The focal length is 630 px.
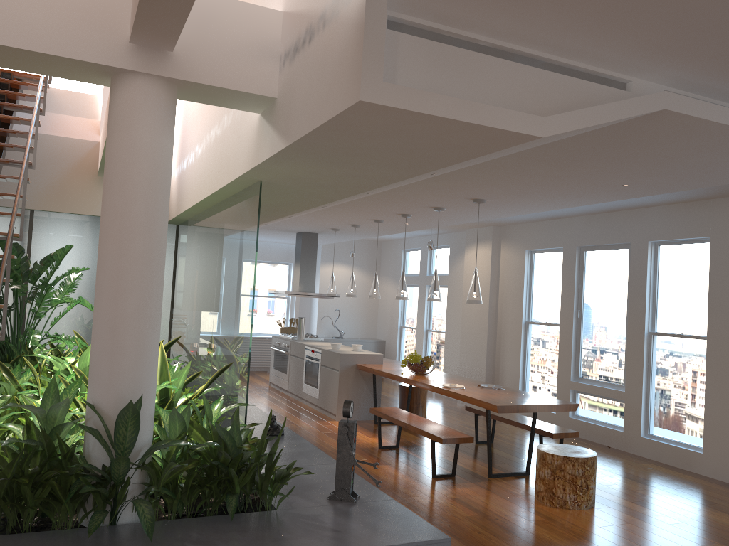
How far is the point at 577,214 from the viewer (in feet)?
25.3

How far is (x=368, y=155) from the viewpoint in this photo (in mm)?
3275

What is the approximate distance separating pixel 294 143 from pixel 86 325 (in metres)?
4.90

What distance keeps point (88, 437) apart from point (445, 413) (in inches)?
248

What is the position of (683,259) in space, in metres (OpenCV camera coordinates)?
(3.35, -0.15, 6.63)

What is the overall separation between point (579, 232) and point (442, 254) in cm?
332

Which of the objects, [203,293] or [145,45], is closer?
[145,45]

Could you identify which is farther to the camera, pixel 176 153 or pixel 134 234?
pixel 176 153

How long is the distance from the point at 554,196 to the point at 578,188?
421mm

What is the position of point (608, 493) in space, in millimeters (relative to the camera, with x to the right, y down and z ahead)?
(2055, 1863, 5320)

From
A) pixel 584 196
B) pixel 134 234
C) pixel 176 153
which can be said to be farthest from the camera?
pixel 176 153

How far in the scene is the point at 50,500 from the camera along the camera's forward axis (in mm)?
2853

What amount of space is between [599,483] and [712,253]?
2527mm

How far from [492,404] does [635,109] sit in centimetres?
298

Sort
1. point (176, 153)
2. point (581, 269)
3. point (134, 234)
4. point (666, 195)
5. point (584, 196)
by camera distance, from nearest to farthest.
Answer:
point (134, 234) < point (584, 196) < point (666, 195) < point (176, 153) < point (581, 269)

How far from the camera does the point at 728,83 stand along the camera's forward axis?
10.4 feet

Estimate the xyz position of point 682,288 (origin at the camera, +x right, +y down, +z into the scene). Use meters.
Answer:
(3.33, 0.17, 6.61)

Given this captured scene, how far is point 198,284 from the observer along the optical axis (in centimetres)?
592

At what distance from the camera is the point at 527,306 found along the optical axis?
8.76m

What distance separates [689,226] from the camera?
6.46 metres

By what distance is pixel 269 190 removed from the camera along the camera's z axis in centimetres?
459

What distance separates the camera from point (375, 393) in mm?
7696

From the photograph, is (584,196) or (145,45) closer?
(145,45)
